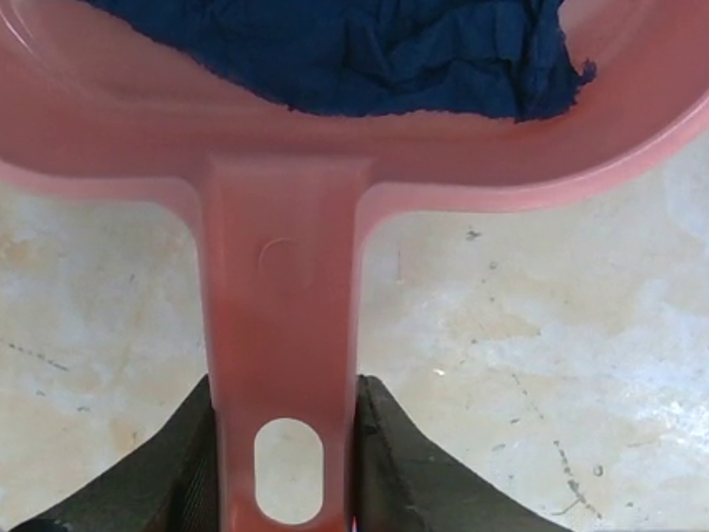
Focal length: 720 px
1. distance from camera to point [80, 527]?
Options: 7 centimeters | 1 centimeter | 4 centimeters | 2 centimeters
7 centimeters
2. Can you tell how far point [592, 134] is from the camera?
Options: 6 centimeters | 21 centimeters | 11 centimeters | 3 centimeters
11 centimeters
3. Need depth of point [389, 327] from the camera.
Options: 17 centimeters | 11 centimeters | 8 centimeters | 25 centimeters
17 centimeters
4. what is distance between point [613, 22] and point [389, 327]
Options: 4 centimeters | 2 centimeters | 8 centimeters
8 centimeters
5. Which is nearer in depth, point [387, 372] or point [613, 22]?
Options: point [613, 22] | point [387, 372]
point [613, 22]
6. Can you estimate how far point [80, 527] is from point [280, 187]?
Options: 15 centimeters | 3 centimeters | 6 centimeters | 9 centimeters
6 centimeters
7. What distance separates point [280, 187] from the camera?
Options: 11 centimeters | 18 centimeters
11 centimeters
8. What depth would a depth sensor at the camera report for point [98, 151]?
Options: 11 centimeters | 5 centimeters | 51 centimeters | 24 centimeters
11 centimeters
